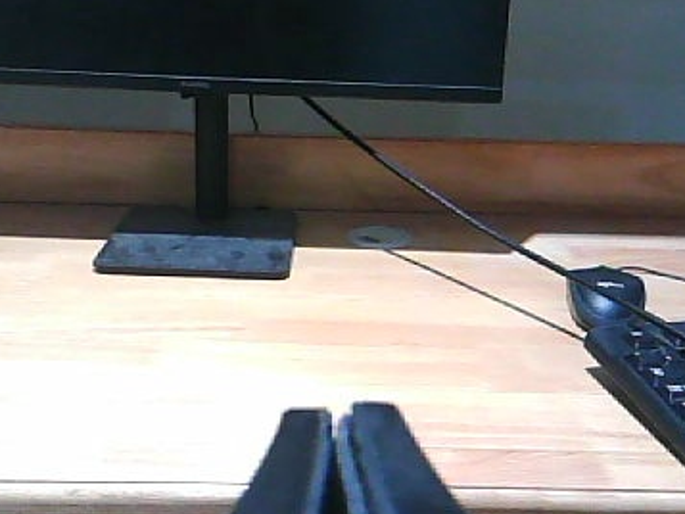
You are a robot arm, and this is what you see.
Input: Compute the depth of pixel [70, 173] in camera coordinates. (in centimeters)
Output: 101.0 cm
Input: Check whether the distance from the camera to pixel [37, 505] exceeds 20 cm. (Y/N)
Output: Y
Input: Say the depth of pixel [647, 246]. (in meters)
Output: 1.006 m
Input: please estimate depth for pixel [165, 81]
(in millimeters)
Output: 824 mm
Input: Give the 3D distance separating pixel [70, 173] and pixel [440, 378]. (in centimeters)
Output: 51.6 cm
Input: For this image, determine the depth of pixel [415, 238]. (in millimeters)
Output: 999 mm
